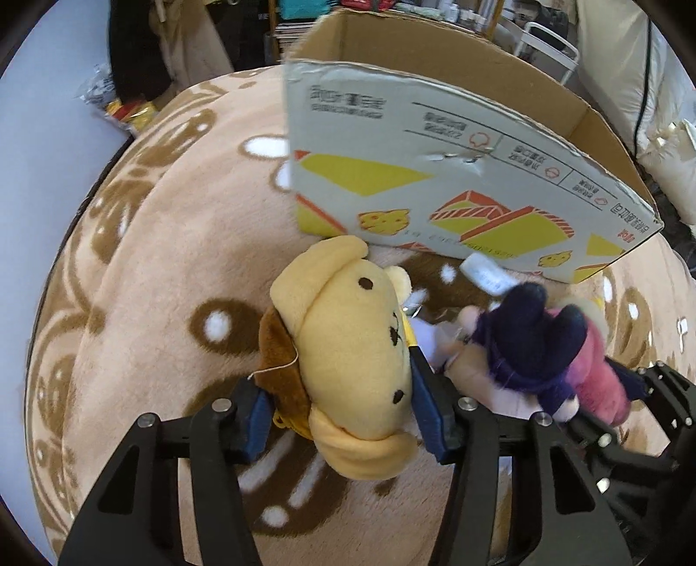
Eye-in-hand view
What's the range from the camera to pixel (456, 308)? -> 164 mm from the camera.
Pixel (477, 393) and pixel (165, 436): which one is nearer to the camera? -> Going with pixel (165, 436).
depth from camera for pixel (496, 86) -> Roughly 153 mm from the viewpoint.
